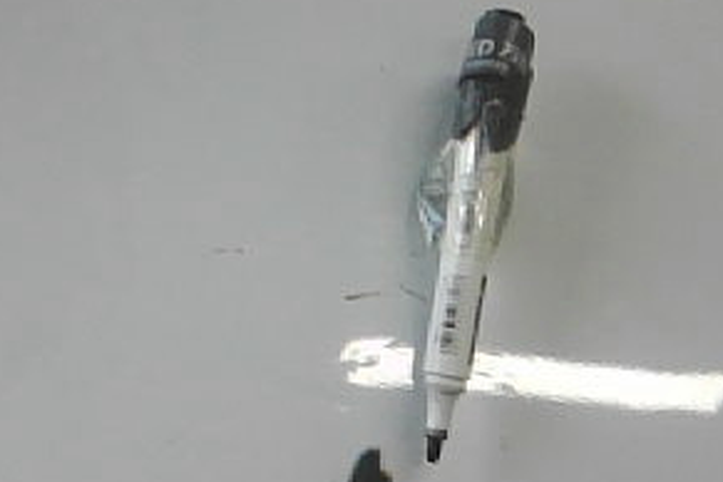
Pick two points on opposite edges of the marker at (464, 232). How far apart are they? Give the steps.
Real size ≈ 13.7 cm
Endpoints: (429, 458), (500, 11)
Apparent size = √((500 - 429)² + (458 - 11)²) = 453 px
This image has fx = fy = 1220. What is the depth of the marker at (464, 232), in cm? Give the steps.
Depth = focal length · real size / apparent size = 1220 · 13.7 / 453 = 36.9 cm
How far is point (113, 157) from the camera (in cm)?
38.7
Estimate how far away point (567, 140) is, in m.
0.399
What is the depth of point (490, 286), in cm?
39.3
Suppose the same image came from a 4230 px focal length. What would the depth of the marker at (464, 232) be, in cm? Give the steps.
Depth = focal length · real size / apparent size = 4230 · 13.7 / 453 = 127.9 cm
